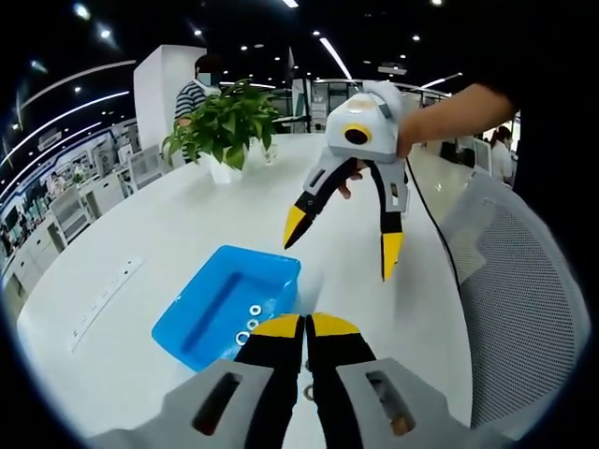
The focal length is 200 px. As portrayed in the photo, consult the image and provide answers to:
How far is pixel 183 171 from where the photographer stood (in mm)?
883

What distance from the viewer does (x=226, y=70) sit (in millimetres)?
3657

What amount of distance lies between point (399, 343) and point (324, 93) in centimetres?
674.1

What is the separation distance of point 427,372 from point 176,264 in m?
0.421

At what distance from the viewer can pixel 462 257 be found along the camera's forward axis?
28.8cm

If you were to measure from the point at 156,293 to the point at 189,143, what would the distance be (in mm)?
457

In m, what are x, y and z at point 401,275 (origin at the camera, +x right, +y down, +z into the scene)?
(0.151, 0.077, 0.272)

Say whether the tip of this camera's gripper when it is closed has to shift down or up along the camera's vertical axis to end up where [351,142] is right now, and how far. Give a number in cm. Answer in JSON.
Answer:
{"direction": "up", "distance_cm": 14.1}

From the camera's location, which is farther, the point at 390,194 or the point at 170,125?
the point at 170,125

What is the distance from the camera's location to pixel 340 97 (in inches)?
206.30

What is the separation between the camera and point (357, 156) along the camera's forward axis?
209mm

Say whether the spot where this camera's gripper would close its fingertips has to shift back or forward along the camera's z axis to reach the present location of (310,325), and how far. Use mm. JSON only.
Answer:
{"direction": "back", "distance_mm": 18}

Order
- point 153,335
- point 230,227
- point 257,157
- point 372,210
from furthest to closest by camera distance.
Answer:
1. point 257,157
2. point 372,210
3. point 230,227
4. point 153,335

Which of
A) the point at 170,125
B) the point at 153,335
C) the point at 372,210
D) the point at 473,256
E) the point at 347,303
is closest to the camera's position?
the point at 153,335

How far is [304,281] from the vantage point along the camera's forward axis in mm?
279

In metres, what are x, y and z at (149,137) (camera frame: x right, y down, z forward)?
(-2.527, -1.448, 2.249)

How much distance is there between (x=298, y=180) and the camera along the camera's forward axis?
626 mm

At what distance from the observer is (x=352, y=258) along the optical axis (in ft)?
1.025

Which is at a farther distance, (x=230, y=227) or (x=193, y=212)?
(x=193, y=212)

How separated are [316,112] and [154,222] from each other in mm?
6471

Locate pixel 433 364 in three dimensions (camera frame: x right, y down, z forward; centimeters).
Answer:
(14.8, 15.9, 14.7)

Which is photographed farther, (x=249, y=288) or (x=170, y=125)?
(x=170, y=125)

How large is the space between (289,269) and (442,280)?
24.0cm

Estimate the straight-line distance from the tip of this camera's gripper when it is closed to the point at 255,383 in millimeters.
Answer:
72

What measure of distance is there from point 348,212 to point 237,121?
0.393m

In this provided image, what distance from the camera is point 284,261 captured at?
0.241 meters

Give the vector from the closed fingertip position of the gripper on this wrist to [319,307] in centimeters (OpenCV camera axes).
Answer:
(1.6, 4.6, 12.3)
